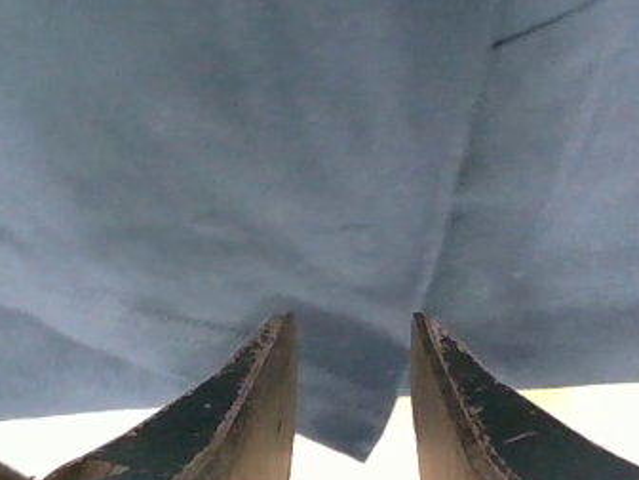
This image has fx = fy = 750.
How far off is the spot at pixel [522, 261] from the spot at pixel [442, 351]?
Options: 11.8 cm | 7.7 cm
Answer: 7.7 cm
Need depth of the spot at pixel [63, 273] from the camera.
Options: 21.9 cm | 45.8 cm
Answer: 21.9 cm
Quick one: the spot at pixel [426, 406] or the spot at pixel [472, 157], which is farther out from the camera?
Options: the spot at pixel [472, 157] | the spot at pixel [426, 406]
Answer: the spot at pixel [472, 157]
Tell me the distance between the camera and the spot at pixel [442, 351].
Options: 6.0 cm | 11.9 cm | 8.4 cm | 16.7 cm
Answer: 11.9 cm
